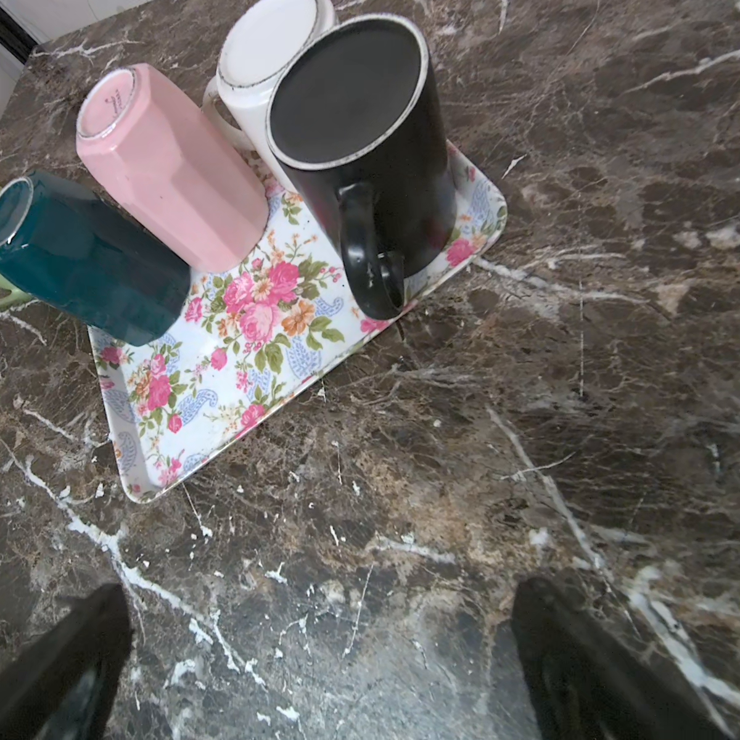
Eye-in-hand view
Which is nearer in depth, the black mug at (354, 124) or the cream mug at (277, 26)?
the black mug
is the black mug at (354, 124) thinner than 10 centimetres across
yes
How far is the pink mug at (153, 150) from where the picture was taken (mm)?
236 millimetres
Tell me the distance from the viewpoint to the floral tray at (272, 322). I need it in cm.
28.8 centimetres
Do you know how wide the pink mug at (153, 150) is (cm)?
7.3 centimetres
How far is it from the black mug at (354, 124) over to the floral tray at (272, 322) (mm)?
138 millimetres
